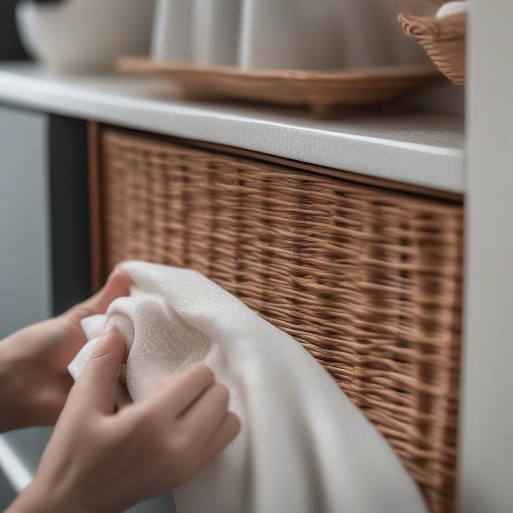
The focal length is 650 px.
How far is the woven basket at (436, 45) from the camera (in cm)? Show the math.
Opposite edges: (462, 12), (461, 85)
Real span ≈ 3.8 cm
Span in the image = √((462 - 461)² + (85 - 12)²) = 73 px
Depth = focal length · real span / span in the image = 650 · 3.8 / 73 = 33.8 cm
